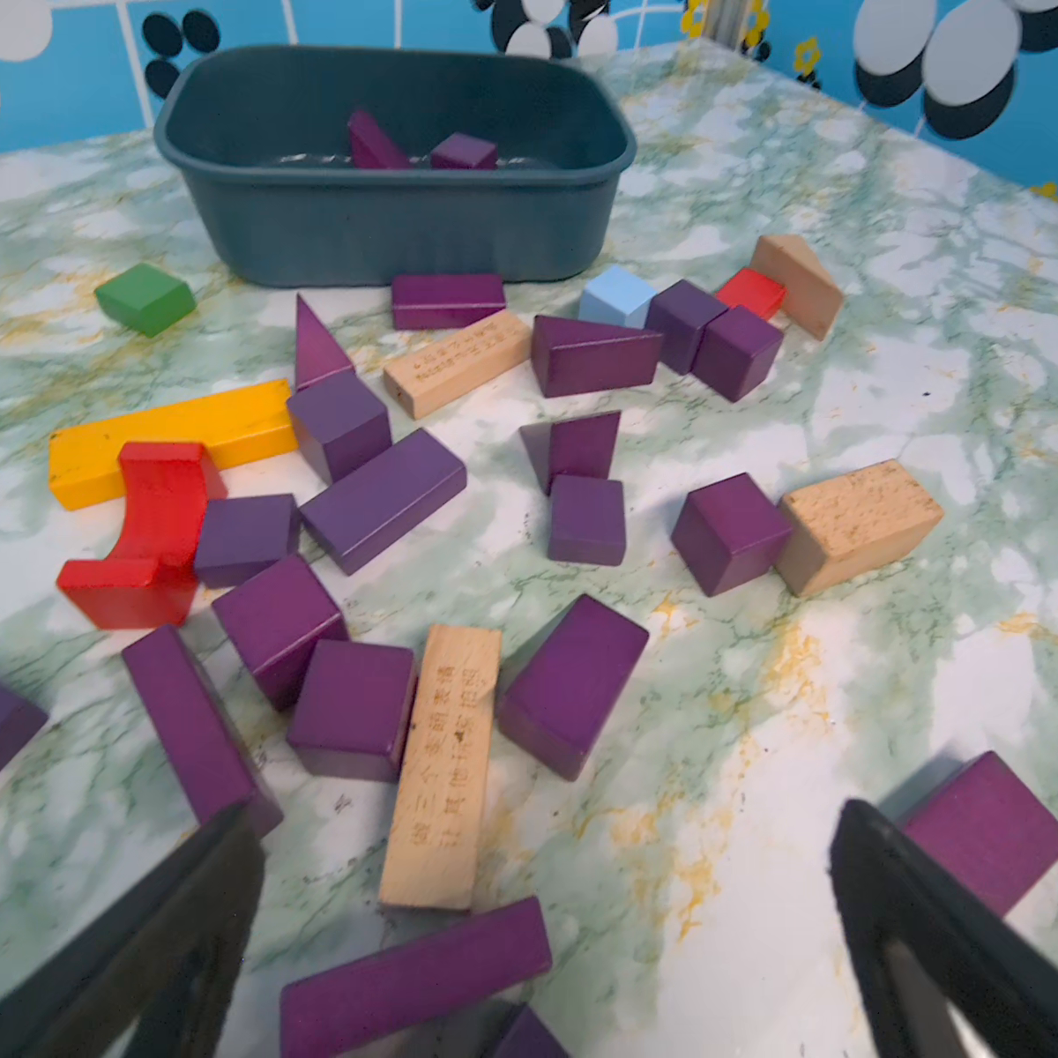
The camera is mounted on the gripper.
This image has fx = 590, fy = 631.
Would swinging the camera right bring the green cube at 144,299 closer to the middle of the image?
no

Would the right arm have the shorter reach to the green cube at 144,299, if arms stood at the photo's left and right edges?
no

